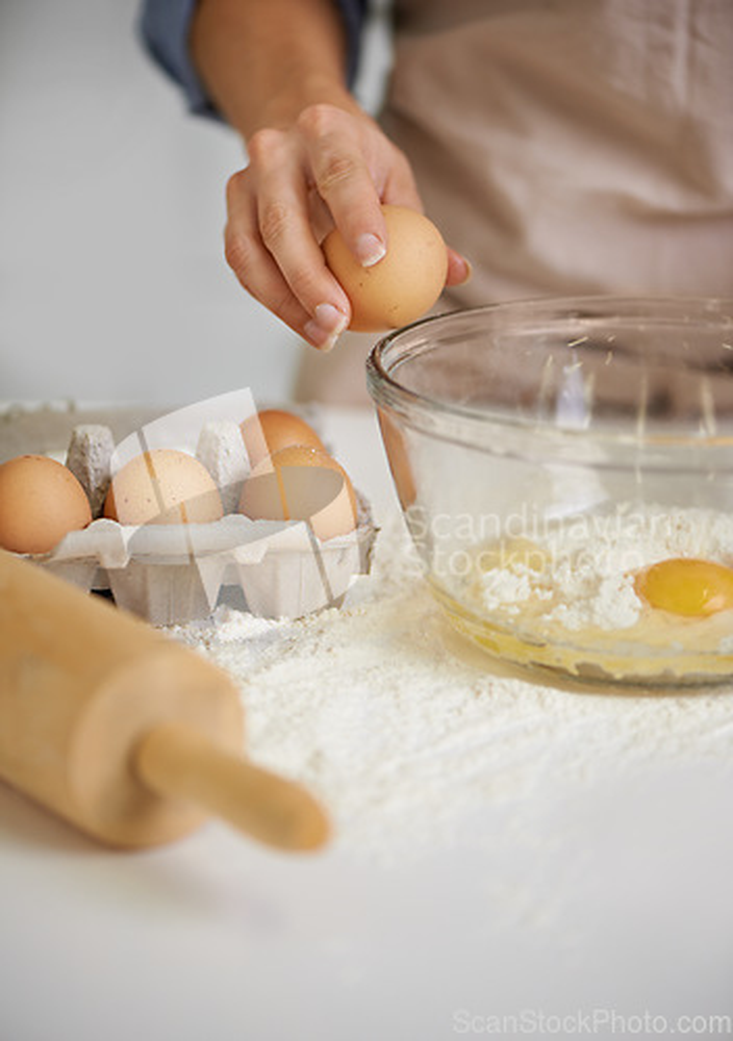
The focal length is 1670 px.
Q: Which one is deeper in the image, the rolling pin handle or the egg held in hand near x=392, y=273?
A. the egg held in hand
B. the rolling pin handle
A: A
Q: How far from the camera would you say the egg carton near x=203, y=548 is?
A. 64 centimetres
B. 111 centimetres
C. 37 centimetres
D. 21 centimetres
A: A
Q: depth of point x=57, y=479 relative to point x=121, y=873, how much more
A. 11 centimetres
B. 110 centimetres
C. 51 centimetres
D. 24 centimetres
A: A
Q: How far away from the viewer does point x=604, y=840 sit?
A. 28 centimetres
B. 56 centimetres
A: B
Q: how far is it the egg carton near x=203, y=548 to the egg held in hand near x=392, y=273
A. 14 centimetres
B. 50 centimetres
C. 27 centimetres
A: A
